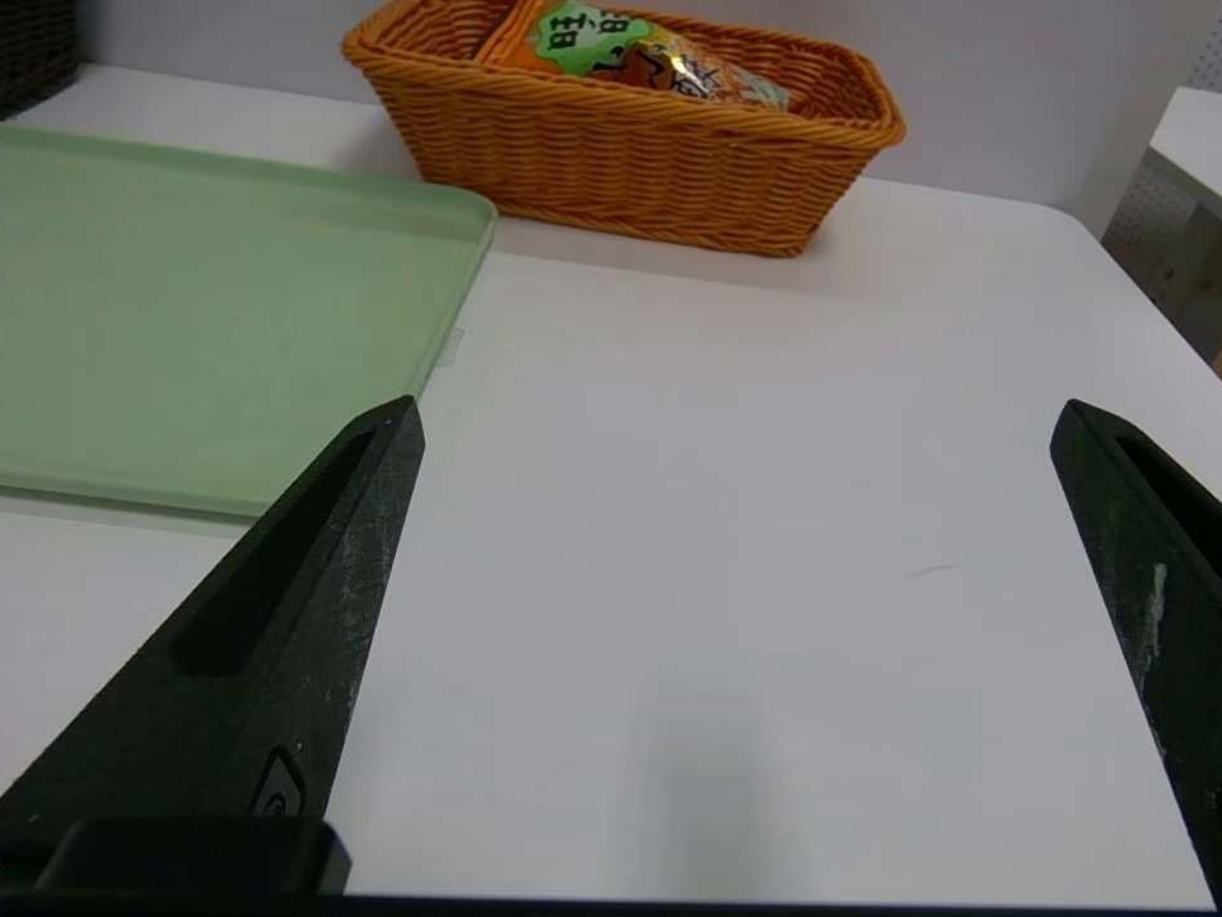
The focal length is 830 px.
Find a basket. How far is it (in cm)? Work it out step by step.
Location: (591, 154)
Edge pixels: (372, 84), (870, 158)
Size in the image = √((870 - 372)² + (158 - 84)²) = 503 px
True size ≈ 25.2 cm
Distance from the camera = focal length × true size / size in the image = 830 × 25.2 / 503 = 41.6 cm
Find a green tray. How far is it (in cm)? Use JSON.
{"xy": [139, 310], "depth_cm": 34.8}
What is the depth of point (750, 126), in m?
0.40
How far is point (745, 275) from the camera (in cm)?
45.5
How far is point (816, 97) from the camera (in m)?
0.54
